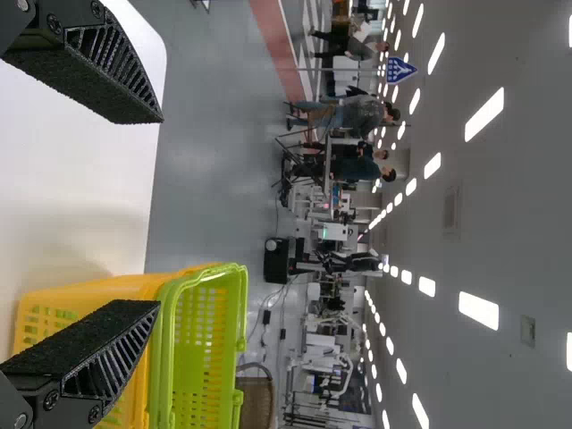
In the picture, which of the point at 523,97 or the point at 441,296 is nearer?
the point at 523,97

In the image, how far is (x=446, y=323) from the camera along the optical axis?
521.7cm

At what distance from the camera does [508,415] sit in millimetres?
3348

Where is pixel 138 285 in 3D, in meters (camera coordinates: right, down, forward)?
(-0.177, 0.090, 0.422)

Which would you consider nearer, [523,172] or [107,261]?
[107,261]

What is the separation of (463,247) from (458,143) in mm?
1577

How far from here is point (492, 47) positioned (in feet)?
13.959

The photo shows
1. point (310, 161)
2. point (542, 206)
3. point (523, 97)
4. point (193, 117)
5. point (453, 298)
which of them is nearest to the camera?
point (193, 117)

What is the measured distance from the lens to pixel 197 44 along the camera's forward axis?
2.416 m

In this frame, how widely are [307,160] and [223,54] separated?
128.37 inches

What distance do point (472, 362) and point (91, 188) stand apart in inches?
192.46

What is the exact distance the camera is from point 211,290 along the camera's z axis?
574 mm

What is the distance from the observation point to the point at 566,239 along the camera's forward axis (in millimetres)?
2696

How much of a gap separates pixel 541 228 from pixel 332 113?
3.094 meters

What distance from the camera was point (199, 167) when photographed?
8.431 ft

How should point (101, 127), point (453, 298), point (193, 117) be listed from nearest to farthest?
point (101, 127)
point (193, 117)
point (453, 298)

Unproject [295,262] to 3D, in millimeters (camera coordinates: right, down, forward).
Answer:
(137, 695, 4778)

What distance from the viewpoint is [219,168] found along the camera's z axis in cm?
294.3

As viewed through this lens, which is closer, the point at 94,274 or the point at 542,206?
the point at 94,274

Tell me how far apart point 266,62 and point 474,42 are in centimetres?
296.5

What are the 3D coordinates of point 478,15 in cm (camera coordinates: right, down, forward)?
(262.0, -265.4, 470.9)

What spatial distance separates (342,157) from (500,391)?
3769 mm

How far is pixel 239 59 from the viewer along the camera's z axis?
326.9 centimetres
